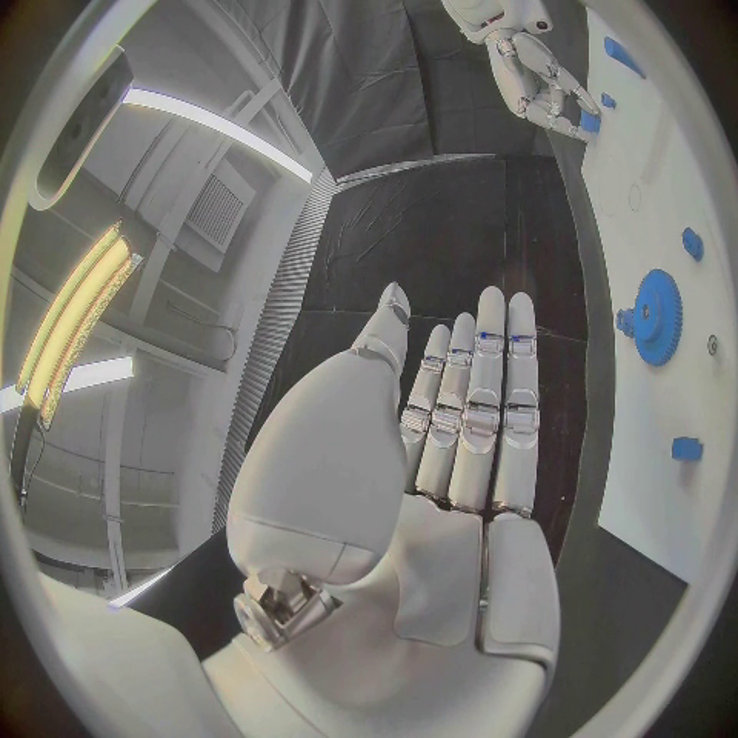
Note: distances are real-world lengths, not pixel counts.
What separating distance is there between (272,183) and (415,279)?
2.316 meters

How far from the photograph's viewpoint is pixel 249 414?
116.9 cm

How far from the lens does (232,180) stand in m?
1.561

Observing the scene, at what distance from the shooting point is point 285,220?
1.586 meters

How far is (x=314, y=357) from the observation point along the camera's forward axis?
39.74 inches

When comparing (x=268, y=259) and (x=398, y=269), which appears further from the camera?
(x=268, y=259)

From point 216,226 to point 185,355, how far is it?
41.53 inches

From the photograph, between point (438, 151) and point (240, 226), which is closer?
point (438, 151)

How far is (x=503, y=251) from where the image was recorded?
69.2 cm

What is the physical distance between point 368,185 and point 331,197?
0.316 meters

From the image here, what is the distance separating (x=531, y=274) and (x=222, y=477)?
195.8cm

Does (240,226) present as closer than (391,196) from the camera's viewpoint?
No

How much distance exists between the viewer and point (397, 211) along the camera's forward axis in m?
0.992

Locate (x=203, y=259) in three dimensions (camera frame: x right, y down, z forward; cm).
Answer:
(-163.0, -86.4, 152.4)

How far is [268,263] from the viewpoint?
1512 millimetres

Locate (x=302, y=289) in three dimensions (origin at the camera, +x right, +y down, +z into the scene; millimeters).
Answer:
(-427, -393, 1189)

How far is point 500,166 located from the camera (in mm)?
775

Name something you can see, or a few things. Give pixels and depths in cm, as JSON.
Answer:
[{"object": "vent", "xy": [212, 216], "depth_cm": 149.4}]
